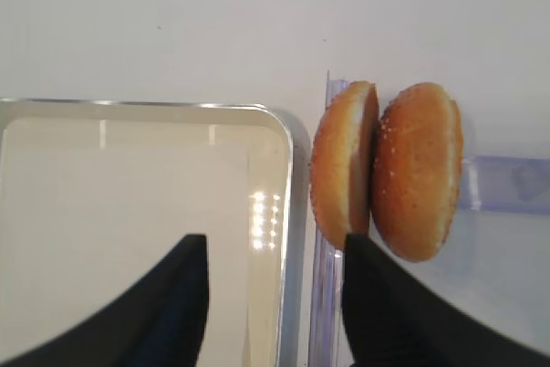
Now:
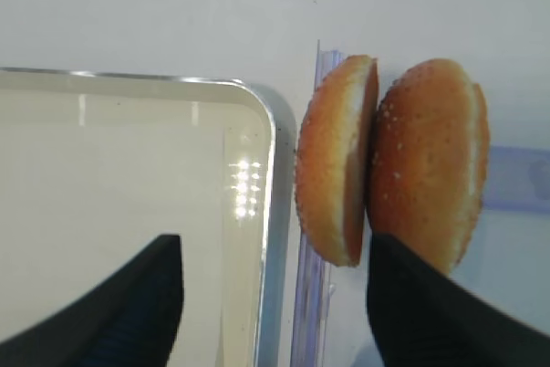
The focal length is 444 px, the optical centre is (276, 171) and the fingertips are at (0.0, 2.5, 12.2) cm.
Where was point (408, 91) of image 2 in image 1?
[399, 108]
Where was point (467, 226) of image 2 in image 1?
[448, 211]
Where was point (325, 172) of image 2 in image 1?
[333, 170]
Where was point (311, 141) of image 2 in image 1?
[322, 148]
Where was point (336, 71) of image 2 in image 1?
[341, 93]
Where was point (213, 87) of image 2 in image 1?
[239, 111]
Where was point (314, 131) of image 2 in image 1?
[324, 140]
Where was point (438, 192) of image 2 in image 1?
[424, 184]
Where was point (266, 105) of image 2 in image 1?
[285, 125]
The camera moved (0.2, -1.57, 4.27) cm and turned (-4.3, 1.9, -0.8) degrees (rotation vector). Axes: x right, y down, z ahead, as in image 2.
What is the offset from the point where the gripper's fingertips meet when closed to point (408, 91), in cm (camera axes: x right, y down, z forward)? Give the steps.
Match in image 1: (399, 108)
Lens distortion: small
Corrected for the turn = (399, 108) rotated by (4.3, -1.9, 0.8) degrees = (386, 76)
Shift in x = 386 − 408 = -22 px
Pixels from centre = 386 − 276 = 110 px
Depth = (focal length × move right − pixels from centre × move ahead) / shift = (444 × 0.2 − 110 × 4.27) / (-22) = (88.8 − 469.7) / (-22) = -380.9 / (-22) = 17.3 cm
Right of the camera = (x − centre x) × depth / focal length = (408 − 276) × 17.3 / 444 = 5.1 cm
Down from the camera = (y − centre y) × depth / focal length = (91 − 171) × 17.3 / 444 = -3.1 cm
From the fingertips = (right, down, depth) − fingertips = (5.1, -3.1, 17.3) − (0.0, 2.5, 12.2) = (5.1, -5.6, 5.1) cm
Between the fingers? no
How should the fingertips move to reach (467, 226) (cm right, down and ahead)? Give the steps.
Match in image 1: (448, 211)
Lens distortion: small
Corrected for the turn = (448, 211) rotated by (4.3, -1.9, 0.8) degrees = (430, 180)
Shift in y = 180 − 226 = -46 px
Pixels from centre = 180 − 171 = 9 px
Depth = (focal length × move down − pixels from centre × move ahead) / shift = (444 × (-1.57) − 9 × 4.27) / (-46) = (-697.08 − 38.43) / (-46) = -735.51 / (-46) = 16.0 cm
Right of the camera = (x − centre x) × depth / focal length = (467 − 276) × 16.0 / 444 = 6.9 cm
Down from the camera = (y − centre y) × depth / focal length = (226 − 171) × 16.0 / 444 = 2.0 cm
From the fingertips = (right, down, depth) − fingertips = (6.9, 2.0, 16.0) − (0.0, 2.5, 12.2) = (6.9, -0.5, 3.8) cm
Between the fingers? no
